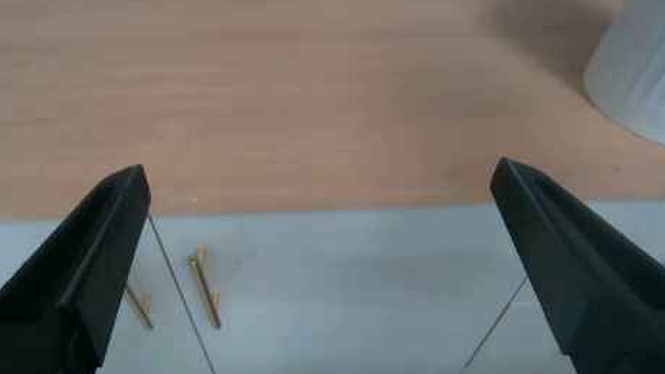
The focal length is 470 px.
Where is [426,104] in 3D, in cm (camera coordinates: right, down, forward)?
(9.7, -8.6, 49.9)

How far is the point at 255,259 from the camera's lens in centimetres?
48.5

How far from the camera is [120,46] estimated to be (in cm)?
54.4

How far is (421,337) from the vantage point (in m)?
0.71

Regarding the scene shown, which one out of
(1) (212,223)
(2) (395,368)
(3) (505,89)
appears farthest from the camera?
(2) (395,368)

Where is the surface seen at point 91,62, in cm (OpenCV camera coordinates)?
(-27.9, -14.4, 51.9)

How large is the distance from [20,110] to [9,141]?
0.162 feet

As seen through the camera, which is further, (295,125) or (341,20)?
(341,20)

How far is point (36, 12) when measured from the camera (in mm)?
596

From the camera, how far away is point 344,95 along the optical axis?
1.643 ft

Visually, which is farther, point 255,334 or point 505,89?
point 255,334

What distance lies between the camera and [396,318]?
0.64 metres

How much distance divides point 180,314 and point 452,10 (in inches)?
21.32

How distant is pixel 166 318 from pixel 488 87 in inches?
19.04

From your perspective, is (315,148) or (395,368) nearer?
(315,148)

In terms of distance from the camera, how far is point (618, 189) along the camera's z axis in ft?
1.43

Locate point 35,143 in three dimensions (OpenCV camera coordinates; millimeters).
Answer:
(-285, -42, 423)

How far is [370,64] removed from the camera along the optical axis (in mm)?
546

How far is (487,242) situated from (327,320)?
0.819 ft

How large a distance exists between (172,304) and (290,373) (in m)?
0.33

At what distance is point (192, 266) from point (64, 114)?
0.669 feet

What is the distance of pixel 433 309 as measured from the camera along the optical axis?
24.80 inches

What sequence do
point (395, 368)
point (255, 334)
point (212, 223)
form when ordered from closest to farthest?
1. point (212, 223)
2. point (255, 334)
3. point (395, 368)
